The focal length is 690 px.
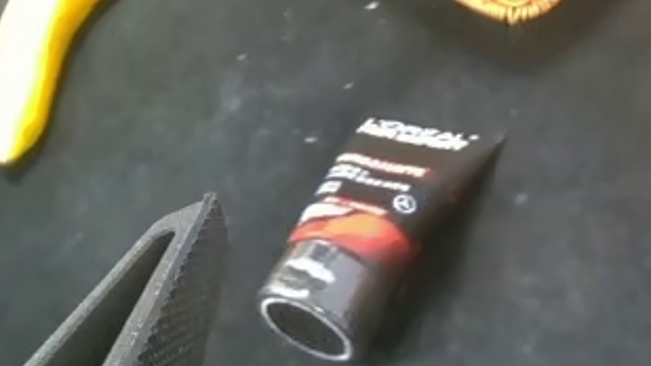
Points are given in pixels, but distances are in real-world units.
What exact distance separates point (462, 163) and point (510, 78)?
59mm

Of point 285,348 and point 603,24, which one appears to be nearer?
point 285,348

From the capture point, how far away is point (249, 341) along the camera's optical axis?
31.4cm

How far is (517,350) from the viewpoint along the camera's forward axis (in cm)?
26.4

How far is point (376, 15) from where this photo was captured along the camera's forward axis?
39.4 cm

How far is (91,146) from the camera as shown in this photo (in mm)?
423

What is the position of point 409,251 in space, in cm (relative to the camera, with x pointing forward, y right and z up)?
(28.0, 3.5, -2.8)

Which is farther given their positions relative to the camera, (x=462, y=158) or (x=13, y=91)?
(x=13, y=91)

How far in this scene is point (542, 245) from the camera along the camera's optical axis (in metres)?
0.284

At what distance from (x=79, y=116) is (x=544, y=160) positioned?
0.282 meters

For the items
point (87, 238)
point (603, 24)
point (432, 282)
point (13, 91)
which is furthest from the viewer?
point (13, 91)

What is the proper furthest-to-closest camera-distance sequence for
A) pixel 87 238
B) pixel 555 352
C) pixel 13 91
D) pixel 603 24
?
1. pixel 13 91
2. pixel 87 238
3. pixel 603 24
4. pixel 555 352

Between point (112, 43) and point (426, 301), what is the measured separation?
28.5 cm

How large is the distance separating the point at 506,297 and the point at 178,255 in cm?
19.7

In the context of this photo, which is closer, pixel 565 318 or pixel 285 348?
pixel 565 318

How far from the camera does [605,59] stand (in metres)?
0.320

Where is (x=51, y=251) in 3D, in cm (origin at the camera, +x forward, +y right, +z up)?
(39.0, -14.6, -3.8)

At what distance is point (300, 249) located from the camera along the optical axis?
0.276 m

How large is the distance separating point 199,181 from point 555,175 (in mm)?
186

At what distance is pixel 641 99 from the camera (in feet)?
0.987

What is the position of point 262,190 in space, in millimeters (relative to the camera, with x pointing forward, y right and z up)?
(359, -31, -5)

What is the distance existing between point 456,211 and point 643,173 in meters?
0.084

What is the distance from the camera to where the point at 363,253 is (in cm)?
26.9
